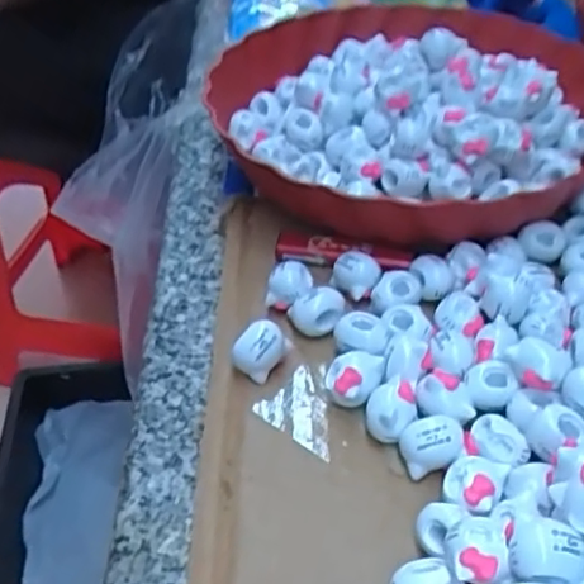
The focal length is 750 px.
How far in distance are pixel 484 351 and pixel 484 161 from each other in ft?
0.37

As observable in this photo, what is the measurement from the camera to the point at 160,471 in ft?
1.03

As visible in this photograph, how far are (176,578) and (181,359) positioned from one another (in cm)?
11.4

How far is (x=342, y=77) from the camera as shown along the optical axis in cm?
44.7

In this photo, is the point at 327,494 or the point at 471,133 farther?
the point at 471,133

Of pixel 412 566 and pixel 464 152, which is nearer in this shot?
pixel 412 566

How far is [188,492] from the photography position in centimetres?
30.7

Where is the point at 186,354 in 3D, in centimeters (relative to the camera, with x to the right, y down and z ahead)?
(-5.1, 3.0, 36.7)

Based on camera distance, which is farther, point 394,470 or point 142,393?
point 142,393

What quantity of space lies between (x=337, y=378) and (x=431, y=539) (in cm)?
8.1

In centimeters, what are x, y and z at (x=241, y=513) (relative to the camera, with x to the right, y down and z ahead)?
(-2.0, 8.8, 29.5)

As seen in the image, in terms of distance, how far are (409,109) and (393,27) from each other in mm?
139

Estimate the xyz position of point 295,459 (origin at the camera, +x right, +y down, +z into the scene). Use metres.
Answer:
(0.002, 0.071, 0.312)

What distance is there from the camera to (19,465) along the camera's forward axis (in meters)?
1.08

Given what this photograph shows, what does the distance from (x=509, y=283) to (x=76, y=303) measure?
1.29 m

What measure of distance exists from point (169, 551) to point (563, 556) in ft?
0.48

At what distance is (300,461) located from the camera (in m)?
0.31

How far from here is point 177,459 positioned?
31.9cm

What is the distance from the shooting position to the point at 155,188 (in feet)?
2.00

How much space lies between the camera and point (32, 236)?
4.699 feet

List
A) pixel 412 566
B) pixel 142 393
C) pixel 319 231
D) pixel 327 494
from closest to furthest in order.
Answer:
1. pixel 412 566
2. pixel 327 494
3. pixel 142 393
4. pixel 319 231

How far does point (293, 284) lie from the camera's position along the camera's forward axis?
1.192 feet

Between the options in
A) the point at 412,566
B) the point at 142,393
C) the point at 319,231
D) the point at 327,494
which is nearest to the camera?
the point at 412,566
